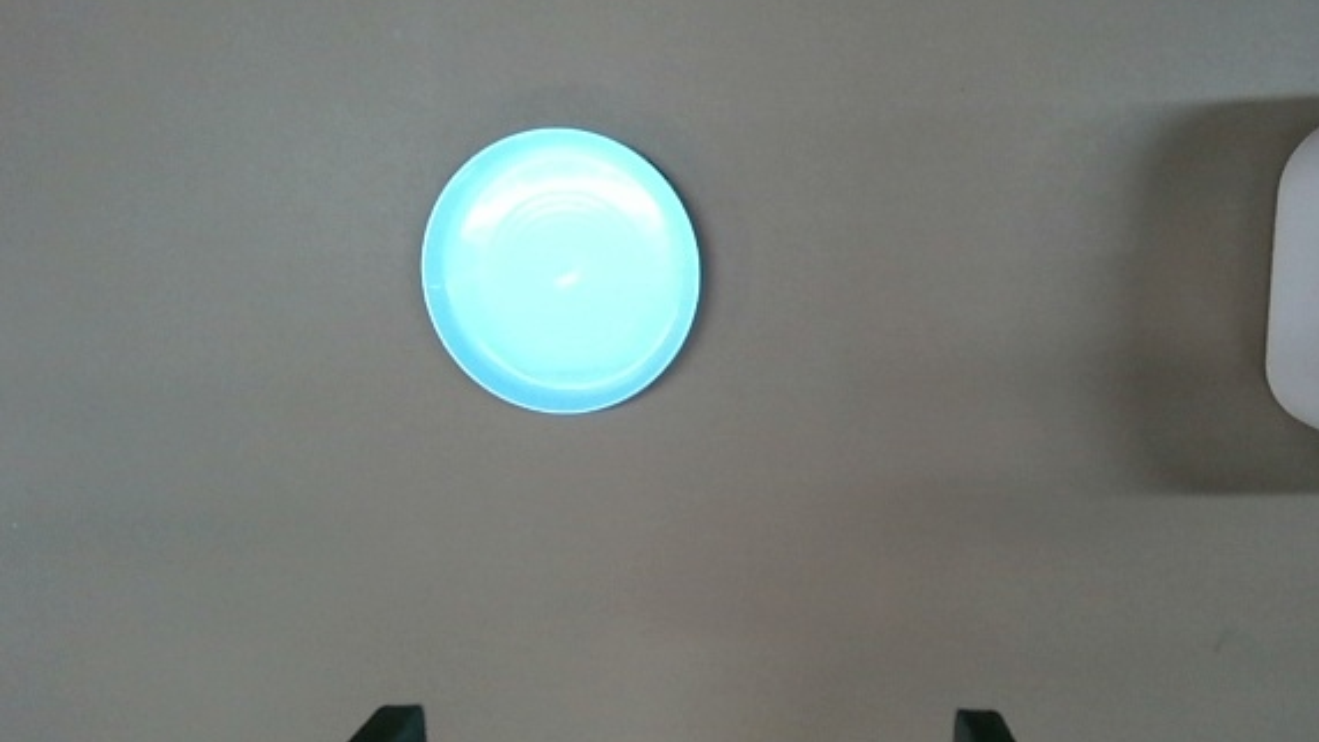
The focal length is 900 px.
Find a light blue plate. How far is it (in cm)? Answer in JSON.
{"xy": [561, 273], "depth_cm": 60.0}
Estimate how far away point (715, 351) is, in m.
0.609
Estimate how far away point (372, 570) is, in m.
0.651
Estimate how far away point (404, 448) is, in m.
0.632
